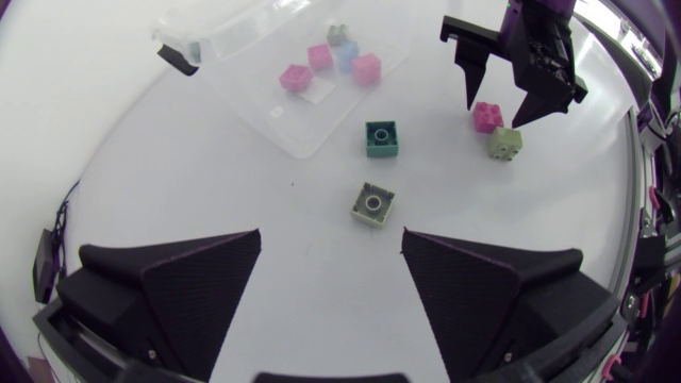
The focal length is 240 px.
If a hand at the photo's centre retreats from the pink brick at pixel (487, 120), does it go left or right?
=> left
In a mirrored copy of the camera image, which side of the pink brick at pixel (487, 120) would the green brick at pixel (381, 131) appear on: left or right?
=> right
